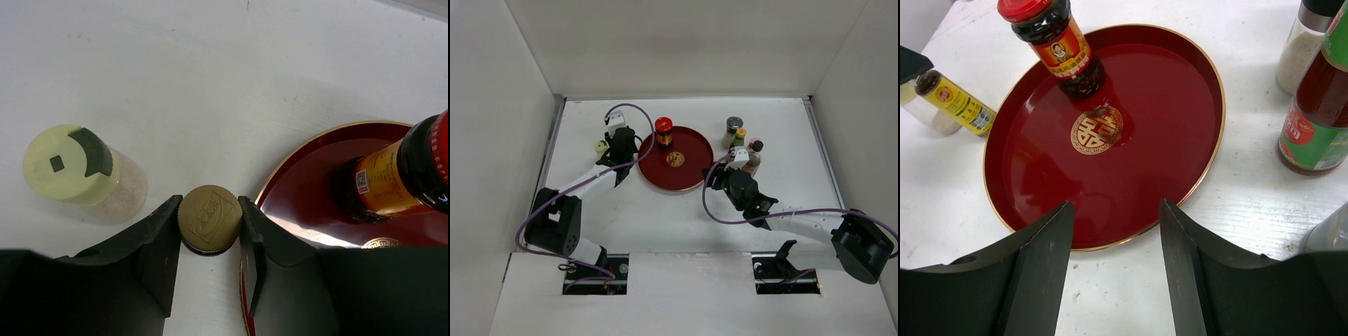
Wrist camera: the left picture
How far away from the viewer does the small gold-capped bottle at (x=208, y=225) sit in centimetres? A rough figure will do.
12 cm.

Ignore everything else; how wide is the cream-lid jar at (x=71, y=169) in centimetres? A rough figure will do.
4 cm.

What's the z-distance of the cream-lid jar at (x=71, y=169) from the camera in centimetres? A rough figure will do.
16 cm.

